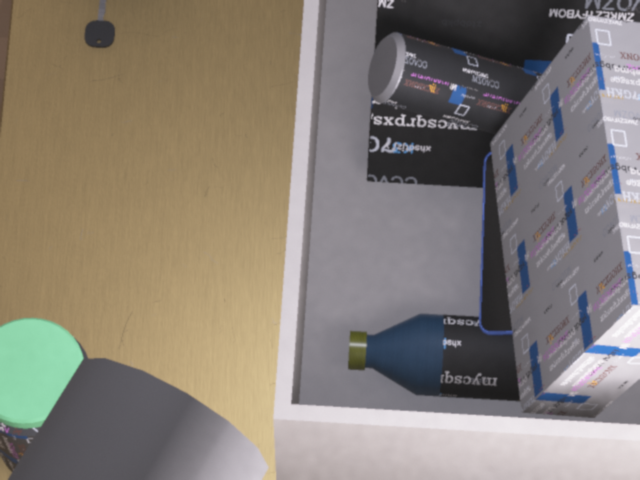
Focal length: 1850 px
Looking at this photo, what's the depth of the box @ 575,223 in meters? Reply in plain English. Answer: Seen from the camera, the box @ 575,223 lies at a depth of 1.22m.
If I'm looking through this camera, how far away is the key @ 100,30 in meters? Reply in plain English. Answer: The key @ 100,30 sits 1.57m from the camera.
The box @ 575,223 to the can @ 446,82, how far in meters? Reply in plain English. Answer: Going straight from the box @ 575,223 to the can @ 446,82 covers 0.18m.
